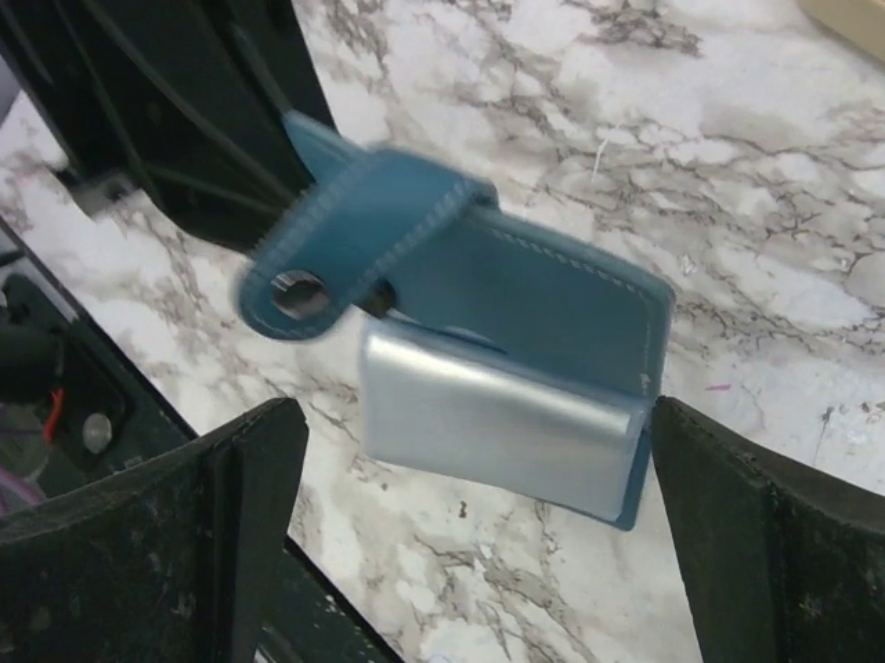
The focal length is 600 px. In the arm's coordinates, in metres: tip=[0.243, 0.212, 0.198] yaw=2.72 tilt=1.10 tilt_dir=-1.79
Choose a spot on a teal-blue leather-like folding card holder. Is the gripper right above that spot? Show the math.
Teal-blue leather-like folding card holder: at (515, 351)
Spot straight below the gripper: (521, 417)
Error right in the picture ≈ 0.003 m
Error up in the picture ≈ 0.018 m
Picture right, in the arm's axes = (cos(yaw), sin(yaw)) = (cos(2.72), sin(2.72)) = (-0.912, 0.409)
Picture up, in the arm's axes = (-sin(yaw), cos(yaw)) = (-0.409, -0.912)
Move = error right × picture right + error up × picture up = 0.003 × (-0.912, 0.409) + 0.018 × (-0.409, -0.912) = (-0.010, -0.015) m
New position = tip + move = (0.243, 0.212) + (-0.010, -0.015) = (0.233, 0.197) m
Distance to move = √((-0.010)² + (-0.015)²) = 0.018 m
Lined up (within 0.02 m)? 0.018 < 0.02, so yes
